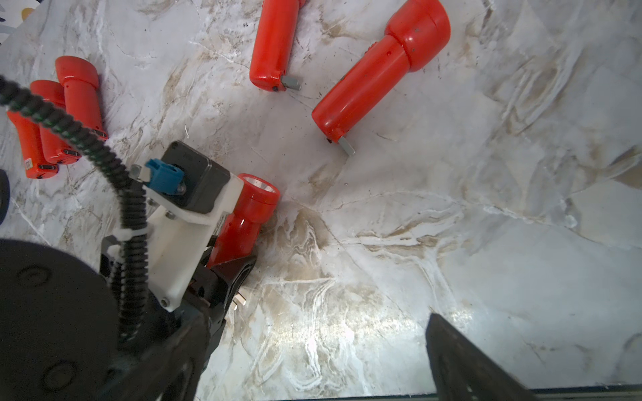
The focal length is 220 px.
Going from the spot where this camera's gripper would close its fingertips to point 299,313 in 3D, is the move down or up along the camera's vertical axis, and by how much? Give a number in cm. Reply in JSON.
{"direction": "down", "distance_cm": 5.7}

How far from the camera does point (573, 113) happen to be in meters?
0.166

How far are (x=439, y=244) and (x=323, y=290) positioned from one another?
11.2cm

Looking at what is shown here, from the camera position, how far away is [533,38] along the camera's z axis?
0.579 ft

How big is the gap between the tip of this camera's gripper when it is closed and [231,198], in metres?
0.101

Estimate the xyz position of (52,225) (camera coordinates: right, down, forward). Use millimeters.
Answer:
(-458, 43, 390)

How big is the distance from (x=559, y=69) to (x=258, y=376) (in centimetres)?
37.0

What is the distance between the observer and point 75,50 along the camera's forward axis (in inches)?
15.65

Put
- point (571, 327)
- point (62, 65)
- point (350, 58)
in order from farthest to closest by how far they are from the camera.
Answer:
point (62, 65), point (350, 58), point (571, 327)

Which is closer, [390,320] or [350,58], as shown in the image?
[390,320]

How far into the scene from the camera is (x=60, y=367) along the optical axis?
0.061m

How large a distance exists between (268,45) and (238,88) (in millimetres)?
70

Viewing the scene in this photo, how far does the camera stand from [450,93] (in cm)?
19.4

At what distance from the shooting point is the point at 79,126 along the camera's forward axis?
0.098 meters

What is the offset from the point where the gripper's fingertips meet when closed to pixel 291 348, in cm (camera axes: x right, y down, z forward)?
(-2.6, 9.1, 13.4)

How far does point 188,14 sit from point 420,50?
12.48 inches

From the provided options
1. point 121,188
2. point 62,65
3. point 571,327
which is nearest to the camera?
point 121,188

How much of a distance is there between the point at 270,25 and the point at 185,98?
156 mm

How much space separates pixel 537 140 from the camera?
0.565 ft

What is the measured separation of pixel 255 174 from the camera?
0.841 feet

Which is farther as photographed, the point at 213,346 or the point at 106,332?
the point at 213,346

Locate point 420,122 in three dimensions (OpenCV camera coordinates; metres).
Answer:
(0.093, -0.063, 0.200)

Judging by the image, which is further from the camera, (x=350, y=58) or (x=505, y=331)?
(x=350, y=58)

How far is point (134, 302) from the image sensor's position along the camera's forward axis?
0.377 ft

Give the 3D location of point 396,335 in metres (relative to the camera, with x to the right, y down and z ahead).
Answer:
(0.070, 0.111, 0.196)

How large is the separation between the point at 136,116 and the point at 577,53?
0.488 meters

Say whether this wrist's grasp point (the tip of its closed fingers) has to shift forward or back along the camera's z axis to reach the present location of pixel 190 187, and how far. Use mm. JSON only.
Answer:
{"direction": "forward", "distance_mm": 39}
